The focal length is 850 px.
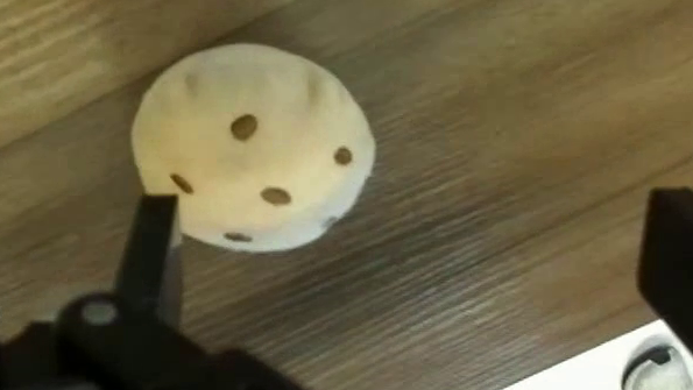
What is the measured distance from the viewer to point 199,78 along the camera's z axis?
17.9 cm

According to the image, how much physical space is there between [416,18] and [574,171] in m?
0.08

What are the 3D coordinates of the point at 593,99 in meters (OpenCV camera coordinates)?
(0.070, -0.027, 0.248)

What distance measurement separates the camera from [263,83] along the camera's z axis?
0.18 meters

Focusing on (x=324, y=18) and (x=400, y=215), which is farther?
(x=400, y=215)

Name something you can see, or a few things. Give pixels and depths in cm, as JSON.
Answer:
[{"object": "brown table", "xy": [574, 4], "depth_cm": 22.8}]

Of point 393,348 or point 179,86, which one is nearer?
point 179,86

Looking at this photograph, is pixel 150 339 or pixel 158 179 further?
pixel 158 179

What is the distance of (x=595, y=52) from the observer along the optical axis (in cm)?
23.9

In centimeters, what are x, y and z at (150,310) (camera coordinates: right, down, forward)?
(-2.8, 1.6, 12.0)

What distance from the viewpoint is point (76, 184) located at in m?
0.21

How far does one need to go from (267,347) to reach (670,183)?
136 mm

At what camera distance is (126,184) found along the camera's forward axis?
0.21m

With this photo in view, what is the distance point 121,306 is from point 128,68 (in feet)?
0.31

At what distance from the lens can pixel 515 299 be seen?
11.27 inches

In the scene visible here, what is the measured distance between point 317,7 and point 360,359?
0.12 m

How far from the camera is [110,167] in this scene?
21.0cm

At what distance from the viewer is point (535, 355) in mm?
306
